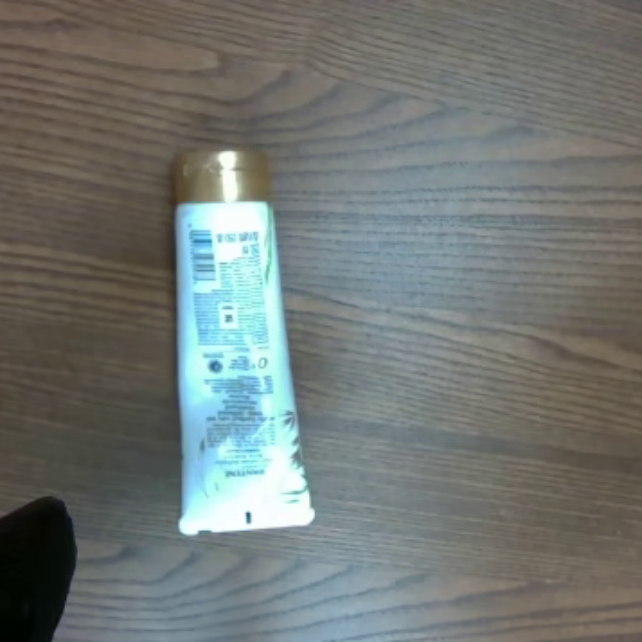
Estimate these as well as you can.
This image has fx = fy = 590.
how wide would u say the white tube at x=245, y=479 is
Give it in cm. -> Approximately 5.7 centimeters.
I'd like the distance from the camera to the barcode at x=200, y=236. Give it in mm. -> Depth: 290 millimeters.
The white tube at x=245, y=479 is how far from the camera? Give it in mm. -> About 324 millimeters from the camera.
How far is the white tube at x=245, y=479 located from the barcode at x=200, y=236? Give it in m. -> approx 0.135 meters
